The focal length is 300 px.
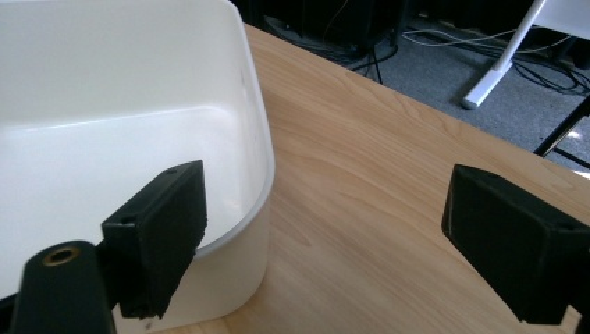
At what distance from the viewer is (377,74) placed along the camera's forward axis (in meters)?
1.448

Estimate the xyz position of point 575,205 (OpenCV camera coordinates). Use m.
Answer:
(0.205, 0.028, 0.219)

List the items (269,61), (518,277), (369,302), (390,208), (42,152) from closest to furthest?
(518,277) → (369,302) → (390,208) → (42,152) → (269,61)

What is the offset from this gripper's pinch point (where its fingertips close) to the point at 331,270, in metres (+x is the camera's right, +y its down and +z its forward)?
(0.013, 0.055, 0.067)

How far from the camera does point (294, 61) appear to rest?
338 mm

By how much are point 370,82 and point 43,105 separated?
29.3cm

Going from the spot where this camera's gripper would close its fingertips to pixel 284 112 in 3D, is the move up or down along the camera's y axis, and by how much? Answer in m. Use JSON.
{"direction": "up", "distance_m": 0.057}

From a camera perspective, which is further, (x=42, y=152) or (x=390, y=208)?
(x=42, y=152)

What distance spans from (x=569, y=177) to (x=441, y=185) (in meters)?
0.108

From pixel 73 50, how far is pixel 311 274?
0.235 metres

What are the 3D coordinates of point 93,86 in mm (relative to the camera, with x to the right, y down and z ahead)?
(-162, -65, 243)

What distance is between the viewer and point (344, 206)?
0.210 m

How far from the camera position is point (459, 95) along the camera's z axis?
1.353m

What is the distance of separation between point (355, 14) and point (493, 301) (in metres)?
1.372

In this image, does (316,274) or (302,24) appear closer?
(316,274)

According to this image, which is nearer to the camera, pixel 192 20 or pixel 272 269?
pixel 272 269

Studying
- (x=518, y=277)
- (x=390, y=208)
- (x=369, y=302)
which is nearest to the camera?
(x=518, y=277)

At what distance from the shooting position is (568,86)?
1.413 metres

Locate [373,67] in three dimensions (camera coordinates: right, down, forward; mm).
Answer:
(389, -488, 1485)

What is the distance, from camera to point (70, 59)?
226 millimetres

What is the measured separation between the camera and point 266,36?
14.71 inches

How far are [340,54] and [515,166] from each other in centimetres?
138.5

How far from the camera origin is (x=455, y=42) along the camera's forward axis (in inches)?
65.21

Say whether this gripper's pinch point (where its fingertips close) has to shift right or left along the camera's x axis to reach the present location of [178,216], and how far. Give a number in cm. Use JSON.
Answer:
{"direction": "left", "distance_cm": 3.8}

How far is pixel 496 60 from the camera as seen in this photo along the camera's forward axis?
1.573 meters

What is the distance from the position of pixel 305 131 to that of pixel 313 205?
0.077m

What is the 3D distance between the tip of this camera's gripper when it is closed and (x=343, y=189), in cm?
11.2
